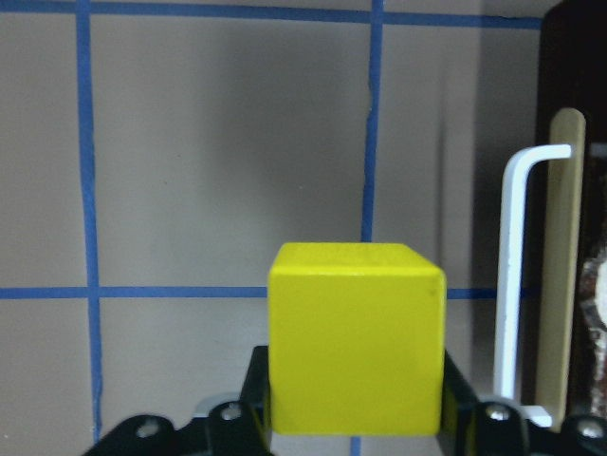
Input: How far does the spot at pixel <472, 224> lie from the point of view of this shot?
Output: 40.6 cm.
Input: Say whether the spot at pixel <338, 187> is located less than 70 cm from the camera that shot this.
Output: Yes.
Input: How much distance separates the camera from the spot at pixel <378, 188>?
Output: 39.7 cm.
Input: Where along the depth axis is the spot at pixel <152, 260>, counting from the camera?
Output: 39.3 cm.
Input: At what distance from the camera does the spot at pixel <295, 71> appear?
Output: 37.6 cm.
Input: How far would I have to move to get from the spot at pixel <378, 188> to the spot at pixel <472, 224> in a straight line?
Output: 9.4 cm.
